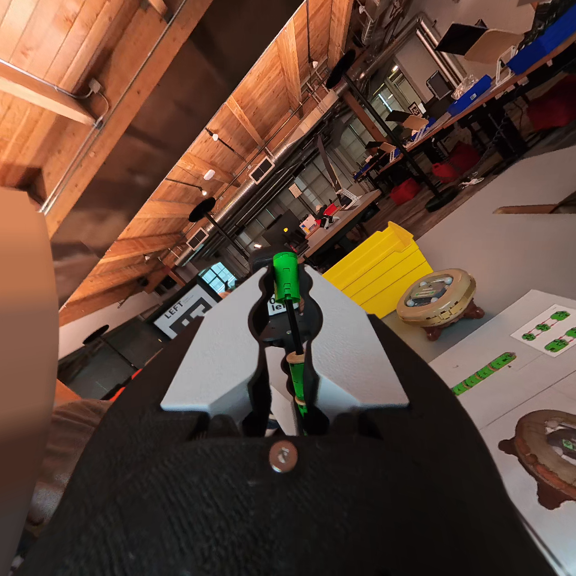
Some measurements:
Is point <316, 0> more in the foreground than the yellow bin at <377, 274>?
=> Nope.
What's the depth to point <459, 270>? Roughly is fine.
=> Looks like 32 cm.
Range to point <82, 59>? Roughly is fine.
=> 227 cm from the camera.
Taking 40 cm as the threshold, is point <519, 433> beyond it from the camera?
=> Nope.
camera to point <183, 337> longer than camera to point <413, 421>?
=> Yep.
